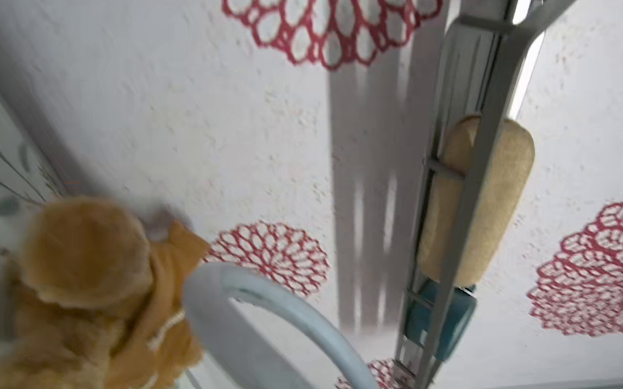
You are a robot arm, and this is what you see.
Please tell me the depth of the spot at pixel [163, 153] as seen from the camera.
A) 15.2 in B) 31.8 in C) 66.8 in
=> A
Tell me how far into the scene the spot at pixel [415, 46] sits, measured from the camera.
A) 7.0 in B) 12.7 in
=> B
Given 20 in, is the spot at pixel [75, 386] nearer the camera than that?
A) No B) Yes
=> B
